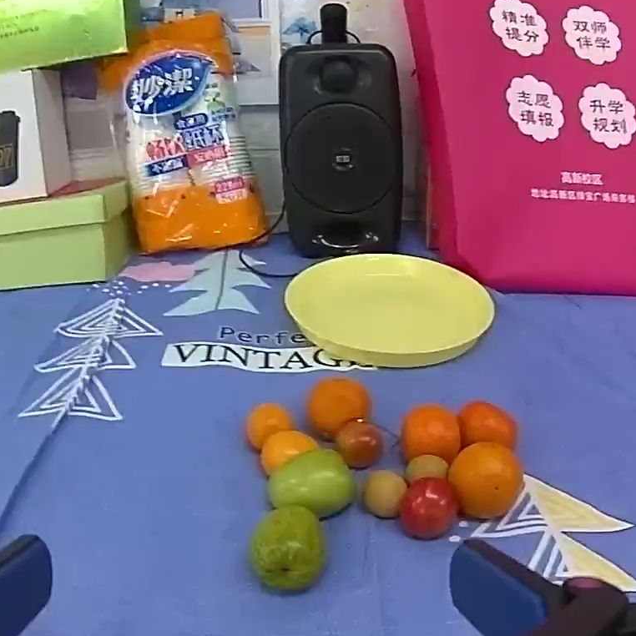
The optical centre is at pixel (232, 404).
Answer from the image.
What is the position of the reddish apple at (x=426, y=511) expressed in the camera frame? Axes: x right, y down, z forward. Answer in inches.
3.6, 2.4, 12.1

